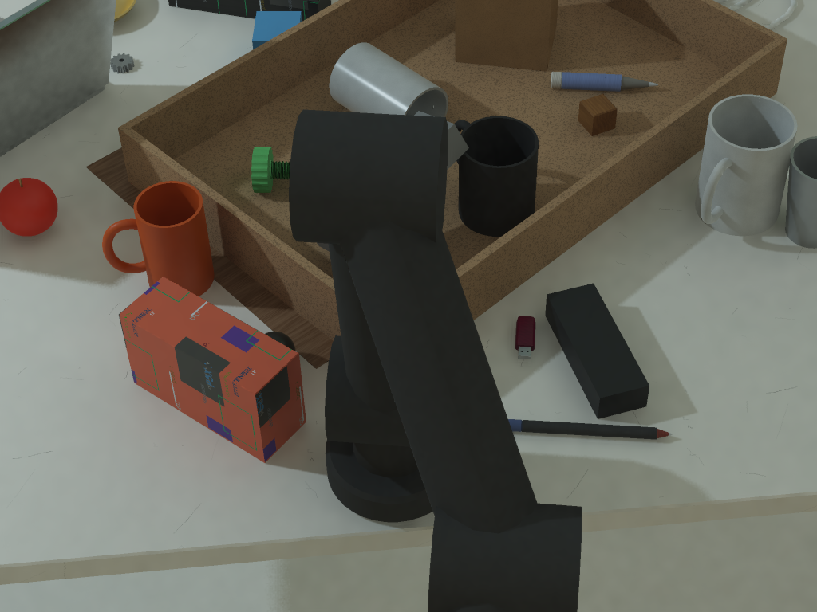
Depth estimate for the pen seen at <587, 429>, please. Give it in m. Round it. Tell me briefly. Looks like 1.4 m.
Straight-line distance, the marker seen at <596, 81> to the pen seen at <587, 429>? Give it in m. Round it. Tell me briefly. 0.5 m
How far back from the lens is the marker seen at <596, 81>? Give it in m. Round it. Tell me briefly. Roughly 1.7 m.
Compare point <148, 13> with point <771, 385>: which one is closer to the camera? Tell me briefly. Point <771, 385> is the nearer one.
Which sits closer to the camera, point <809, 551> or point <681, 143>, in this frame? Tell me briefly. Point <681, 143>, I think.
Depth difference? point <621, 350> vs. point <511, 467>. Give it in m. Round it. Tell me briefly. Point <621, 350> is 0.4 m farther back.
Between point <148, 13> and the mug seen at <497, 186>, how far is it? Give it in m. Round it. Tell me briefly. My estimate is 0.6 m.
